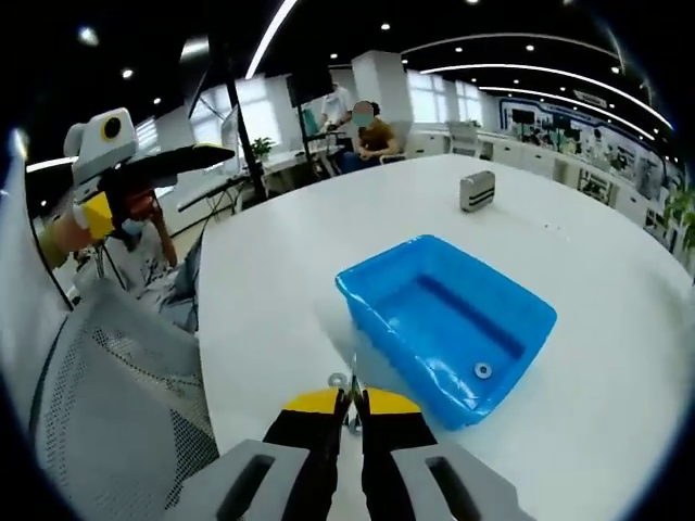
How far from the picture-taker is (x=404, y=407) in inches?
3.15

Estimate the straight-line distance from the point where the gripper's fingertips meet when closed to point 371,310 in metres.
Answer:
0.056

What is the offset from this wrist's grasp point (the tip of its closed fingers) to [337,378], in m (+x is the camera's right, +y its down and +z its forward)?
(-0.015, 0.024, 0.056)

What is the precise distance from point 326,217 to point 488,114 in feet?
24.268

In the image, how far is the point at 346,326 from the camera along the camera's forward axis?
0.229 meters

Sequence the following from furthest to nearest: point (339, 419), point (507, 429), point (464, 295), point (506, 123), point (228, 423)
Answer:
1. point (506, 123)
2. point (464, 295)
3. point (228, 423)
4. point (507, 429)
5. point (339, 419)

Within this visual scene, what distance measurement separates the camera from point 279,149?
345.8 cm

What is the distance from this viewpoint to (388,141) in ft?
5.543

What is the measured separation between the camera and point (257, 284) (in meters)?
0.313

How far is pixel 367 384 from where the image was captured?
0.174 metres

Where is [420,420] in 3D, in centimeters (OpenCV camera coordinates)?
(2.6, 5.2, 6.9)

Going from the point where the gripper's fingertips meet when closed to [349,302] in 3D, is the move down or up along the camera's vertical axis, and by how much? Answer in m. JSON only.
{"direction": "up", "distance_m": 0.039}

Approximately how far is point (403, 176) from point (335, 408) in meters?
0.703

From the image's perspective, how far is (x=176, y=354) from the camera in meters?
0.201

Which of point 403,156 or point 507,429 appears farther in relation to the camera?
point 403,156

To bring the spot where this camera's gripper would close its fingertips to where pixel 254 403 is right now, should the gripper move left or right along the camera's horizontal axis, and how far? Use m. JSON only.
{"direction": "left", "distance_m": 0.089}

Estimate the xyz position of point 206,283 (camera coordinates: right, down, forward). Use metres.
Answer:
(-0.247, 0.010, 0.342)

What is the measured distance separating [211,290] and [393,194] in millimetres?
444

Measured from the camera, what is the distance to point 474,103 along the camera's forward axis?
417.5 cm

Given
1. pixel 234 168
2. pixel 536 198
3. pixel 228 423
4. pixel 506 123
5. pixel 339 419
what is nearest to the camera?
pixel 339 419

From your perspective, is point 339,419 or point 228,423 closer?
point 339,419

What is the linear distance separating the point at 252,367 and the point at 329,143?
7.334 ft

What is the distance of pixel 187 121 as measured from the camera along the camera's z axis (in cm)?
240.1

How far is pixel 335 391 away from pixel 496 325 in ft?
0.560

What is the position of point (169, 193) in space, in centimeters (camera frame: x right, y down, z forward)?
(-309.0, -144.6, 284.3)

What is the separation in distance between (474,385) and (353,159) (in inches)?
77.65

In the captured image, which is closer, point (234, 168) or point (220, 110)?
point (234, 168)
